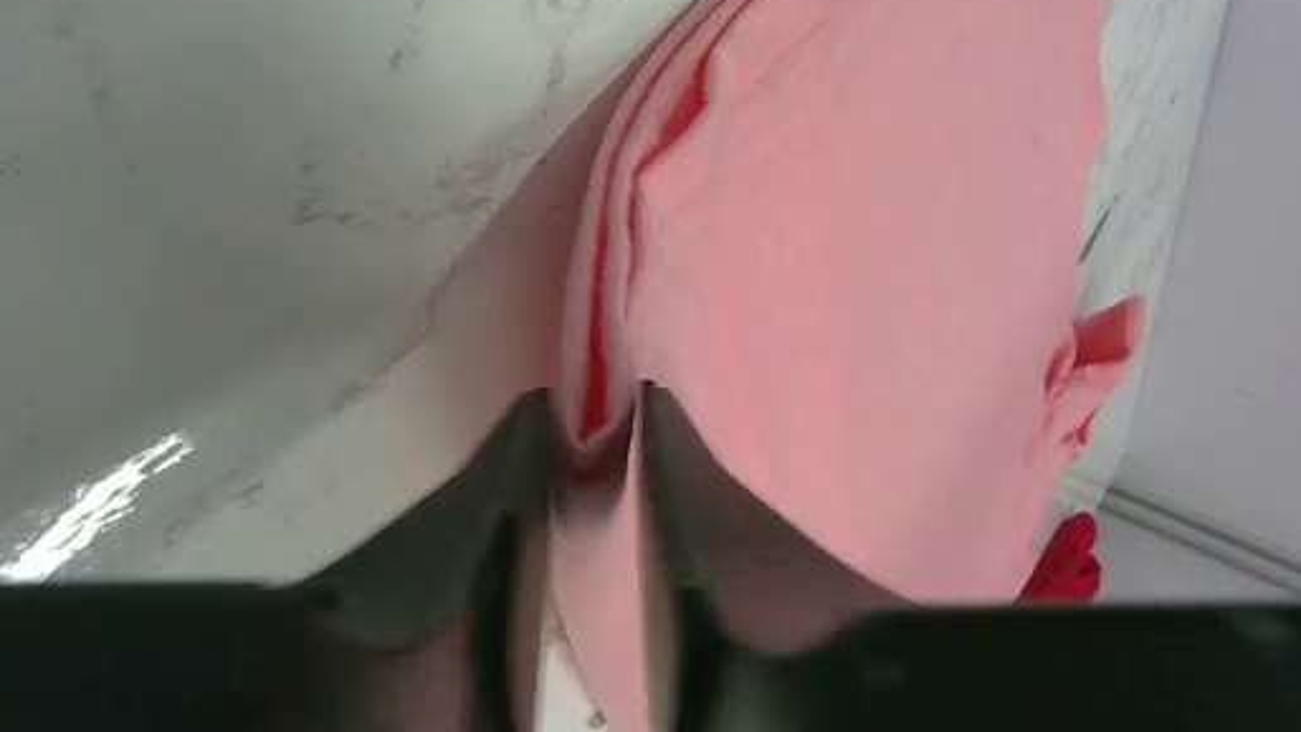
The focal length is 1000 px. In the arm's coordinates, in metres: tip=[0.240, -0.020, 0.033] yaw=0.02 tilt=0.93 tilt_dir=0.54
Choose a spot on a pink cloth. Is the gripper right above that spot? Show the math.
Pink cloth: at (831, 236)
Going straight down, the gripper lands at: (461, 352)
Offset right in the picture ≈ 0.123 m
Offset up in the picture ≈ -0.019 m (as if seen from straight overhead; perspective puts the point's pixel above the landing spot)
Picture right, in the arm's axes = (cos(yaw), sin(yaw)) = (cos(0.02), sin(0.02)) = (1.000, 0.020)
Picture up, in the arm's axes = (-sin(yaw), cos(yaw)) = (-0.020, 1.000)
Move = offset right × picture right + offset up × picture up = 0.123 × (1.000, 0.020) + (-0.019) × (-0.020, 1.000) = (0.123, -0.017) m
New position = tip + move = (0.240, -0.020) + (0.123, -0.017) = (0.363, -0.037) m
Length of the move = √(0.123² + (-0.017)²) = 0.124 m
Lined up (within 0.02 m)? 0.124 ≥ 0.02, so no
